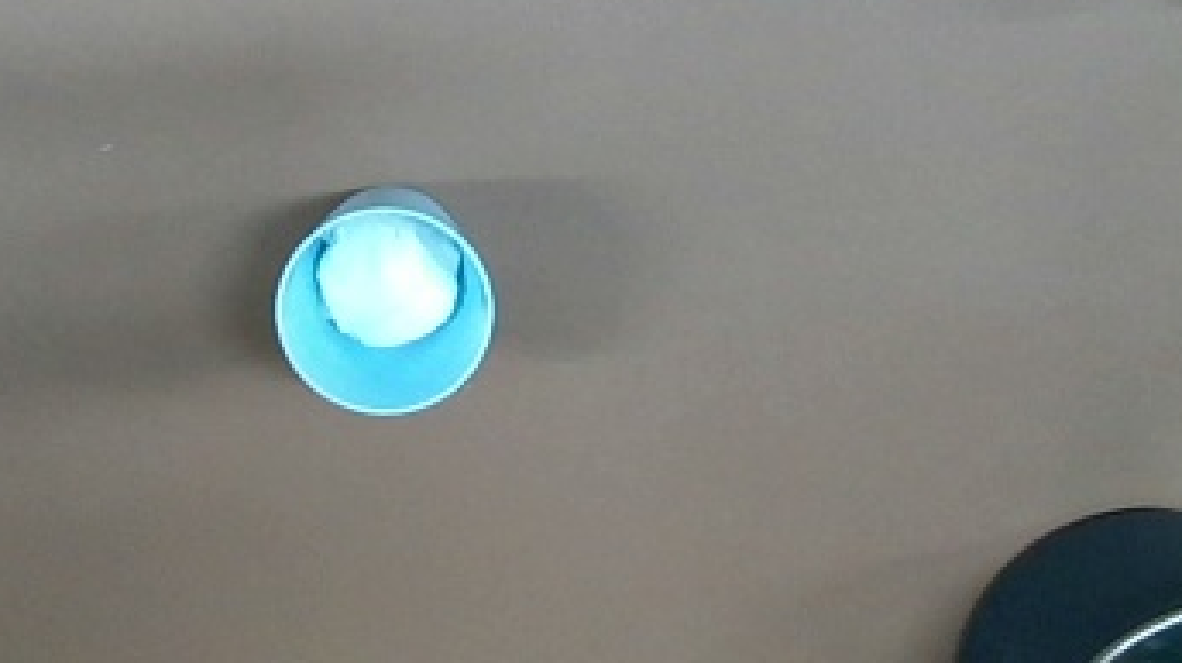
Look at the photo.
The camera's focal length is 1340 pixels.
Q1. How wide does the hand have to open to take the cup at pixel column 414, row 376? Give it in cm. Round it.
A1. ~8 cm

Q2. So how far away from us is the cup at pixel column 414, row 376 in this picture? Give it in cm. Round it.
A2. ~50 cm

